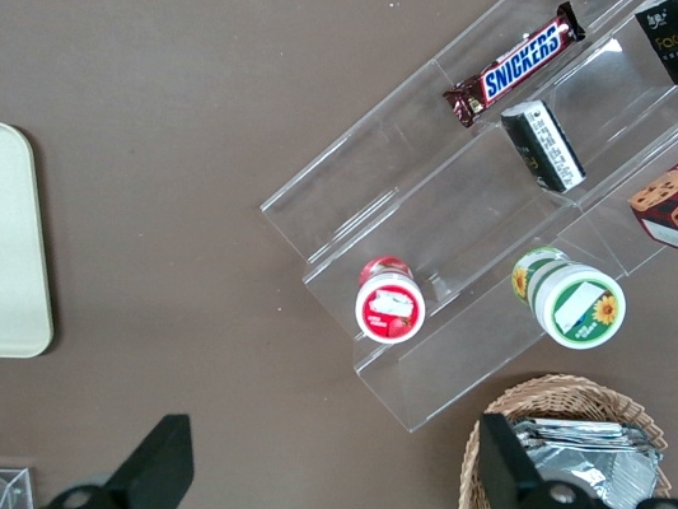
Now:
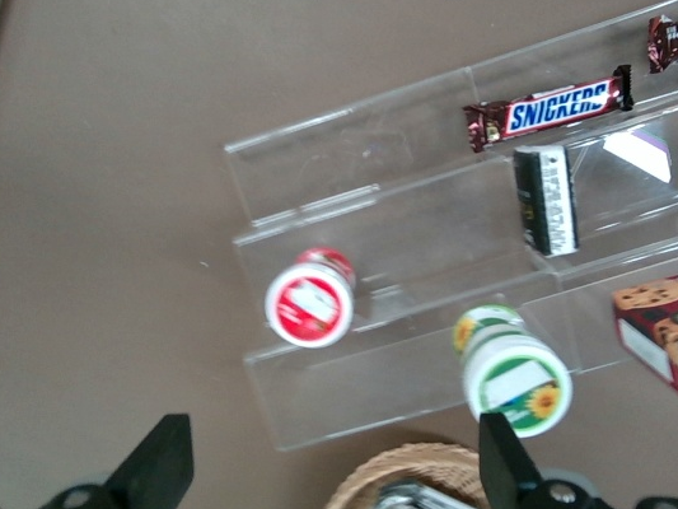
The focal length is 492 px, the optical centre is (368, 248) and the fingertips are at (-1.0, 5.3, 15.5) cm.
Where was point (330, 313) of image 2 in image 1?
[409, 308]
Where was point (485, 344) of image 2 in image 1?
[541, 284]
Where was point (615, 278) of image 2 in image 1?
[625, 183]
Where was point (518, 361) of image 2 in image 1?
[574, 287]
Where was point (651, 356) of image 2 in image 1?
out of view
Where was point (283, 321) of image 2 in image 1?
[374, 329]
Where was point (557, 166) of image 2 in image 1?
[542, 117]
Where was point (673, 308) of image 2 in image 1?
out of view
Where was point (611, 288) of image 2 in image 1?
[625, 196]
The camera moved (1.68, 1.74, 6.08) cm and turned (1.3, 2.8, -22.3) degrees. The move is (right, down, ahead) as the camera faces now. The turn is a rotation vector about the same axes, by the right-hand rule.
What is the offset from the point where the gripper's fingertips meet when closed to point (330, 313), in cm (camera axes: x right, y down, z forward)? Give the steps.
Match in image 1: (409, 308)
Lens distortion: small
Without the rotation = (409, 308) rotated by (-1.3, -2.8, 22.3) degrees = (358, 325)
Shift in x = 358 - 330 = 28 px
Pixels from centre = 358 - 368 = -10 px
Depth = (focal length × move right - pixels from centre × move ahead) / shift = (492 × 1.68 - (-10) × 6.08) / 28 = (826.56 - (-60.8)) / 28 = 887.36 / 28 = 31.7 cm
Right of the camera = (x - centre x) × depth / focal length = (330 - 368) × 31.7 / 492 = -2.4 cm
Down from the camera = (y - centre y) × depth / focal length = (313 - 248) × 31.7 / 492 = 4.2 cm
From the fingertips = (right, down, depth) - fingertips = (-2.4, 4.2, 31.7) - (-1.0, 5.3, 15.5) = (-1.4, -1.1, 16.2) cm
Between the fingers? no
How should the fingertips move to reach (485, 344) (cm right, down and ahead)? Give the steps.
Match in image 1: (541, 284)
Lens distortion: small
Without the rotation = (541, 284) rotated by (-1.3, -2.8, 22.3) degrees = (487, 352)
Shift in y = 352 - 344 = 8 px, too small to triangulate
Depth by eye ≈ 28.1 cm
Right of the camera = (x - centre x) × depth / focal length = (485 - 368) × 28.1 / 492 = 6.7 cm
Down from the camera = (y - centre y) × depth / focal length = (344 - 248) × 28.1 / 492 = 5.5 cm
From the fingertips = (right, down, depth) - fingertips = (6.7, 5.5, 28.1) - (-1.0, 5.3, 15.5) = (7.7, 0.2, 12.6) cm
Between the fingers? no
